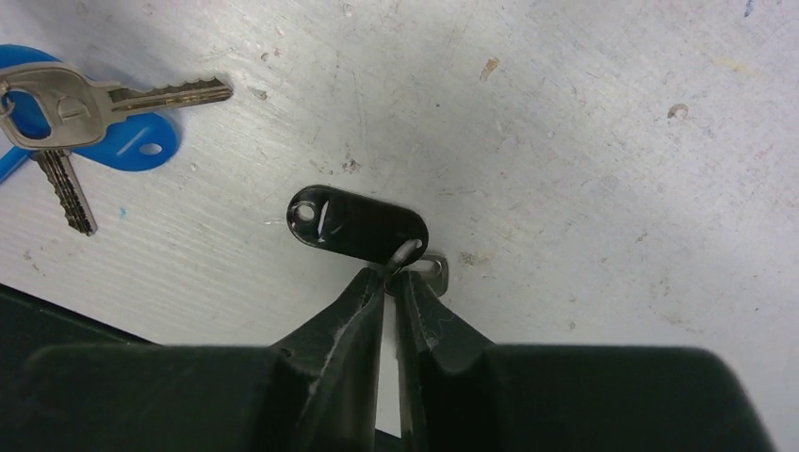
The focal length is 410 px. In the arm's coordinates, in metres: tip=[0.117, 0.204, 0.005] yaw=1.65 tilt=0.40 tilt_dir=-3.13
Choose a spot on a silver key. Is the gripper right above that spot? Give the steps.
Silver key: pixel (84, 104)
Where the gripper would land: (388, 271)
Error right in the picture ≈ -0.077 m
Error up in the picture ≈ 0.064 m
Picture right, in the arm's axes = (cos(yaw), sin(yaw)) = (cos(1.65), sin(1.65)) = (-0.079, 0.997)
Picture up, in the arm's axes = (-sin(yaw), cos(yaw)) = (-0.997, -0.079)
Move = error right × picture right + error up × picture up = -0.077 × (-0.079, 0.997) + 0.064 × (-0.997, -0.079) = (-0.058, -0.082) m
Target = tip + move = (0.117, 0.204) + (-0.058, -0.082) = (0.059, 0.122) m
Distance to move = √((-0.058)² + (-0.082)²) = 0.100 m
Lined up (within 0.02 m)? 0.100 ≥ 0.02, so no
